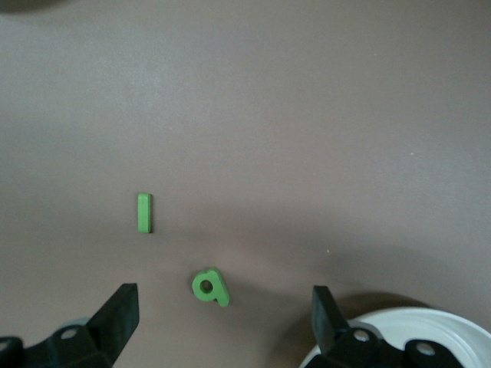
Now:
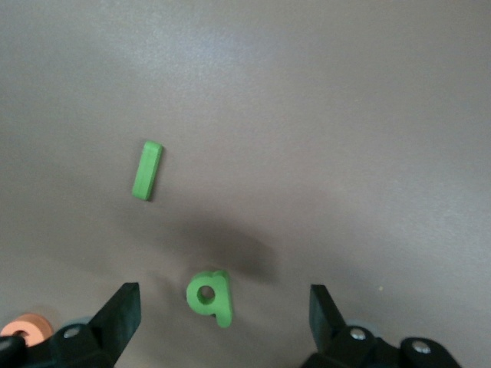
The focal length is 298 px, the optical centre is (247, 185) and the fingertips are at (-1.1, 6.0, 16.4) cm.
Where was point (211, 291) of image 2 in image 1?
[209, 283]
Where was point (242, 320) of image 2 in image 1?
[237, 299]
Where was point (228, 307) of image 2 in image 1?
[224, 292]
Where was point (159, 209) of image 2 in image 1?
[160, 236]
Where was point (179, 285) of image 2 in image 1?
[185, 284]
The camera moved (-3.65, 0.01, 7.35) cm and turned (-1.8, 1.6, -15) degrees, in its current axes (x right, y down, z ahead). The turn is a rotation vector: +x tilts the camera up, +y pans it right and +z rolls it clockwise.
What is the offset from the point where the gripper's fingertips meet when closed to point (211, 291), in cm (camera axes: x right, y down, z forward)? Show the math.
In image 1: (209, 283)
Lens distortion: small
Corrected for the turn = (209, 283) rotated by (1.8, -1.6, 15) degrees = (178, 259)
Disparity in x = 178 − 211 = -33 px
Pixels from centre = 178 − 247 = -69 px
Depth = (focal length × move right − pixels from centre × move ahead) ÷ disparity = (298 × (-3.65) − (-69) × 7.35) ÷ (-33) = (-1087.7 − (-507.15)) ÷ (-33) = -580.55 ÷ (-33) = 17.6 cm
Right of the camera = (x − centre x) × depth ÷ focal length = (211 − 247) × 17.6 ÷ 298 = -2.1 cm
Down from the camera = (y − centre y) × depth ÷ focal length = (291 − 185) × 17.6 ÷ 298 = 6.3 cm
From the fingertips = (right, down, depth) − fingertips = (-2.1, 6.3, 17.6) − (-1.1, 6.0, 16.4) = (-1.0, 0.3, 1.2) cm
Between the fingers? maybe
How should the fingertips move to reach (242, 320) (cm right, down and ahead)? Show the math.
In image 1: (237, 299)
Lens distortion: small
Corrected for the turn = (237, 299) rotated by (1.8, -1.6, 15) degrees = (201, 281)
Disparity in x = 201 − 242 = -41 px
Pixels from centre = 201 − 247 = -46 px
Depth = (focal length × move right − pixels from centre × move ahead) ÷ disparity = (298 × (-3.65) − (-46) × 7.35) ÷ (-41) = (-1087.7 − (-338.1)) ÷ (-41) = -749.6 ÷ (-41) = 18.3 cm
Right of the camera = (x − centre x) × depth ÷ focal length = (242 − 247) × 18.3 ÷ 298 = -0.3 cm
Down from the camera = (y − centre y) × depth ÷ focal length = (320 − 185) × 18.3 ÷ 298 = 8.3 cm
From the fingertips = (right, down, depth) − fingertips = (-0.3, 8.3, 18.3) − (-1.1, 6.0, 16.4) = (0.8, 2.3, 1.9) cm
Between the fingers? no
